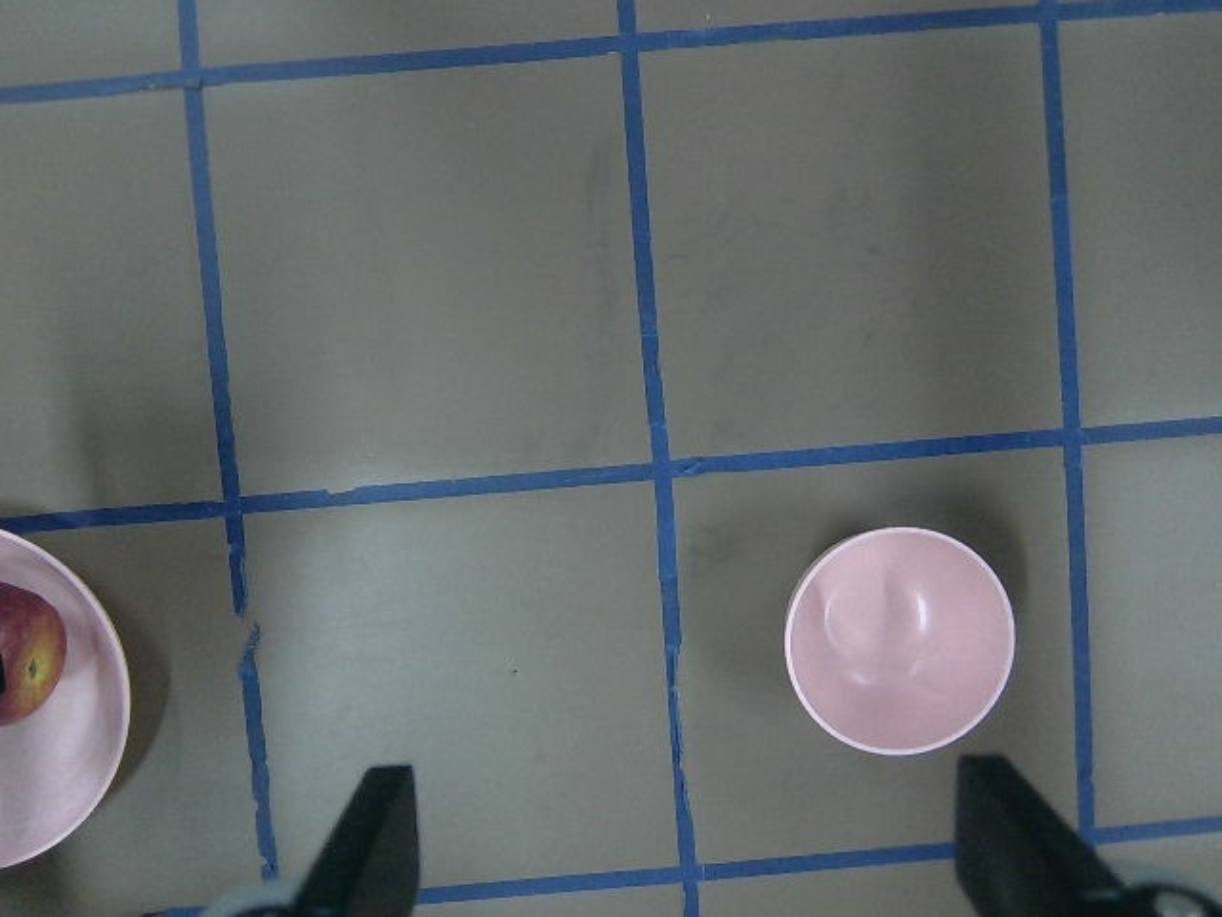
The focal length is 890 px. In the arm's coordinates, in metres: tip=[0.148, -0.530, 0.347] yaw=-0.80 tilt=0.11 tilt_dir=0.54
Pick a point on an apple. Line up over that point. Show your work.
Apple: pixel (31, 629)
Where the gripper would land: (627, 564)
Offset right in the image ≈ -0.309 m
Offset up in the image ≈ -0.021 m
Image right, in the arm's axes = (cos(yaw), sin(yaw)) = (cos(-0.80), sin(-0.80)) = (0.697, -0.717)
Image up, in the arm's axes = (-sin(yaw), cos(yaw)) = (0.717, 0.697)
Move = offset right × image right + offset up × image up = -0.309 × (0.697, -0.717) + (-0.021) × (0.717, 0.697) = (-0.230, 0.207) m
Target = tip + move = (0.148, -0.530) + (-0.230, 0.207) = (-0.082, -0.323) m
Distance to move = √((-0.230)² + 0.207²) = 0.309 m
Lined up to begin with (within 0.02 m)? 0.309 ≥ 0.02, so no
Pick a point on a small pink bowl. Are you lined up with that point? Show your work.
Small pink bowl: pixel (902, 619)
Where the gripper would land: (627, 564)
Offset right in the image ≈ 0.157 m
Offset up in the image ≈ -0.037 m
Image right, in the arm's axes = (cos(yaw), sin(yaw)) = (cos(-0.80), sin(-0.80)) = (0.697, -0.717)
Image up, in the arm's axes = (-sin(yaw), cos(yaw)) = (0.717, 0.697)
Move = offset right × image right + offset up × image up = 0.157 × (0.697, -0.717) + (-0.037) × (0.717, 0.697) = (0.083, -0.138) m
Target = tip + move = (0.148, -0.530) + (0.083, -0.138) = (0.231, -0.668) m
Distance to move = √(0.083² + (-0.138)²) = 0.161 m
Lined up (within 0.02 m)? 0.161 ≥ 0.02, so no
